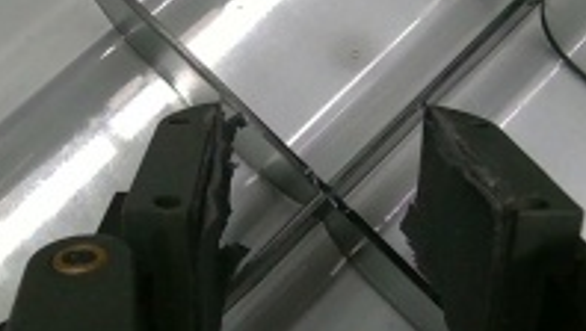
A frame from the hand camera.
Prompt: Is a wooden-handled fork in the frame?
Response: No.

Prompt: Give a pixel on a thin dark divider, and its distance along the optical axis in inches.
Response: <140, 22>, 4.1 inches

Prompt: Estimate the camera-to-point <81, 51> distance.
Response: About 4.9 inches.

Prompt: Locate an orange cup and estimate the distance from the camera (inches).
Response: No orange cup visible.

